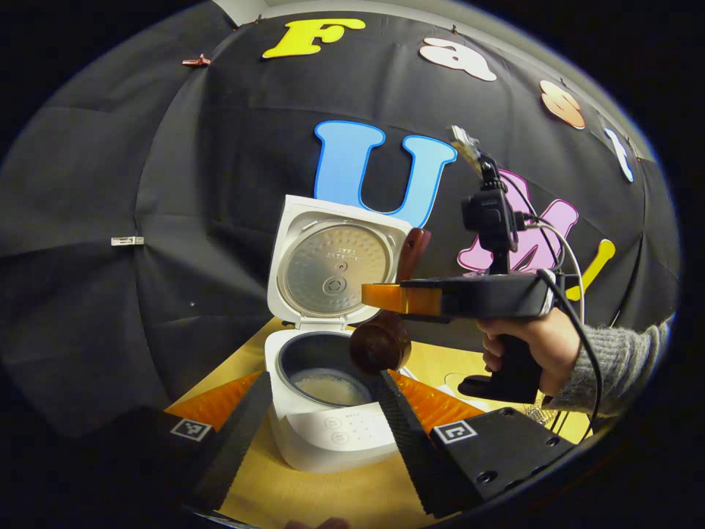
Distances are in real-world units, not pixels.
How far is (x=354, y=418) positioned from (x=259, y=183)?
59.2 cm

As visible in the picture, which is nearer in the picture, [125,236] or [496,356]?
[496,356]

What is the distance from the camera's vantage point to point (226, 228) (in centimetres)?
59.4

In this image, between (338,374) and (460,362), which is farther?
(460,362)

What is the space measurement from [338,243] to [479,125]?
1.643ft

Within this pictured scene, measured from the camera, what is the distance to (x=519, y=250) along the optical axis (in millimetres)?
523

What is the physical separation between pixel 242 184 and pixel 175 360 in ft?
2.304

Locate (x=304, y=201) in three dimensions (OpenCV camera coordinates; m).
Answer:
(-0.065, -0.100, 0.312)

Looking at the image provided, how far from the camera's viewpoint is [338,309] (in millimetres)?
451

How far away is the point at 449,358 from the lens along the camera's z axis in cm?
68.2

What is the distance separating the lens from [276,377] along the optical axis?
27.9 centimetres

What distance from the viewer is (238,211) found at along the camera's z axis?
1.877 feet

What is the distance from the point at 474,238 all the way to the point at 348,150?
38.9cm

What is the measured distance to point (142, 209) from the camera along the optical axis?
44.1 cm

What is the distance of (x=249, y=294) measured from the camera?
706mm

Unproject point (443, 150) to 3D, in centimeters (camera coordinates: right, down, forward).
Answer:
(21.9, -29.9, 46.2)

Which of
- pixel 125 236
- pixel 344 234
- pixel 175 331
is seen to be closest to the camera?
pixel 344 234

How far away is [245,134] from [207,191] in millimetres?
213

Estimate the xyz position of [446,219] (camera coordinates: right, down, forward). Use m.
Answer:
(0.230, -0.124, 0.532)

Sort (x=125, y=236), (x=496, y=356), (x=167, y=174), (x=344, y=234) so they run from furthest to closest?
(x=167, y=174) → (x=125, y=236) → (x=344, y=234) → (x=496, y=356)

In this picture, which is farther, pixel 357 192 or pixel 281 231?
pixel 357 192

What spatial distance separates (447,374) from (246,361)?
0.560 metres

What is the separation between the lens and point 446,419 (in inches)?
3.13
